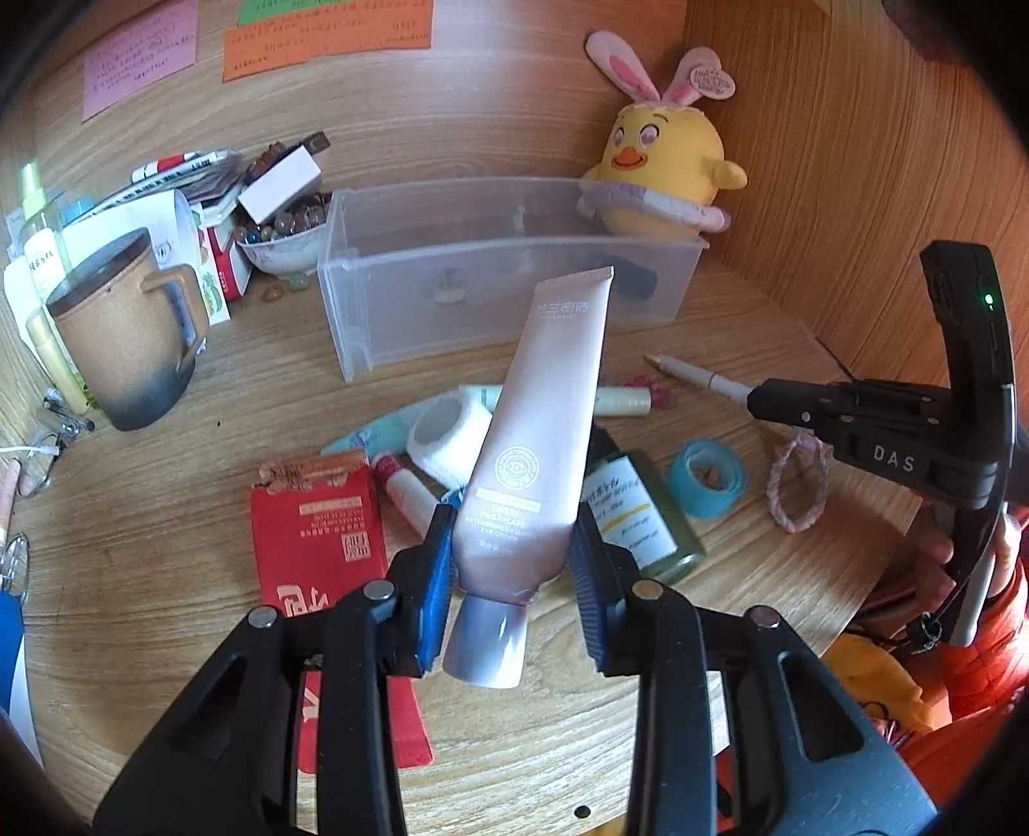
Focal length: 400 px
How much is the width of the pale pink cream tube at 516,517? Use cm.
3.1
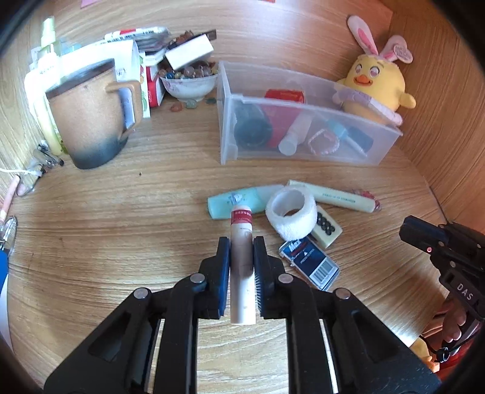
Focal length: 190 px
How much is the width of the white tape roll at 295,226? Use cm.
3.7
